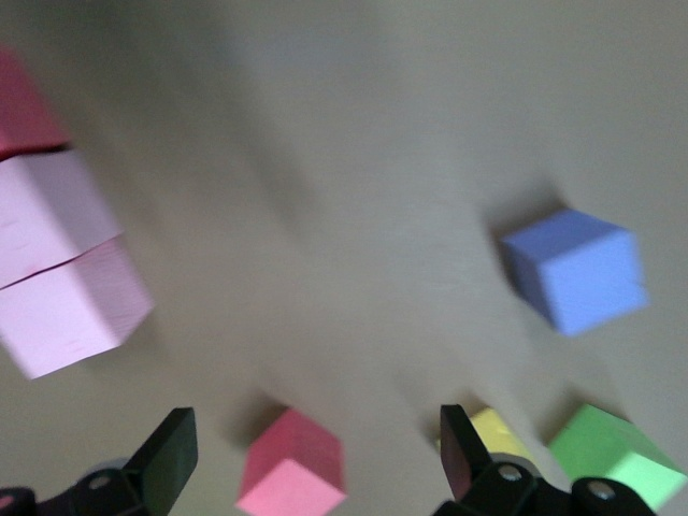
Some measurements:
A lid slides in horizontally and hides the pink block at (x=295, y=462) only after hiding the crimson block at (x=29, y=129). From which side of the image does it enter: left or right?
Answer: Left
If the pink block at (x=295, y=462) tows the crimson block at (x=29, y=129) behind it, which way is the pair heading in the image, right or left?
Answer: Right
